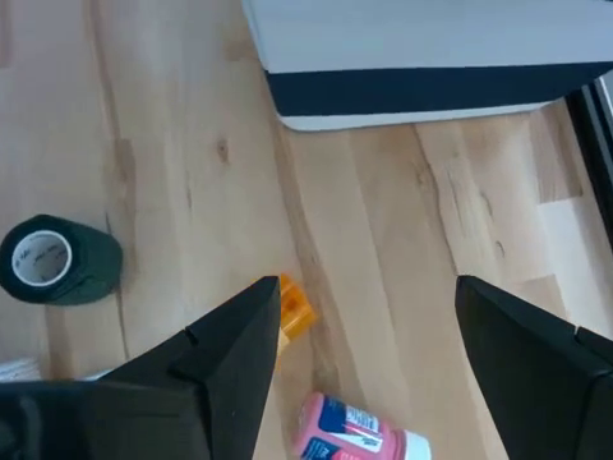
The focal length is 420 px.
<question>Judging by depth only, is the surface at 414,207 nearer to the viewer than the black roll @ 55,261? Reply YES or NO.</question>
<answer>NO</answer>
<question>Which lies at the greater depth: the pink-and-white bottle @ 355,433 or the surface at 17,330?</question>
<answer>the surface at 17,330</answer>
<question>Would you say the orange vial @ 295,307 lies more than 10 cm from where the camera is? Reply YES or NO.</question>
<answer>YES</answer>
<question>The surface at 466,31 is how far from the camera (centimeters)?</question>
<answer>18.1 cm</answer>
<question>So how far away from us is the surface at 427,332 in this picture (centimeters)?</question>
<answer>28.5 cm</answer>
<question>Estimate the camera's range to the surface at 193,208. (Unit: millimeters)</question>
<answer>293 mm</answer>
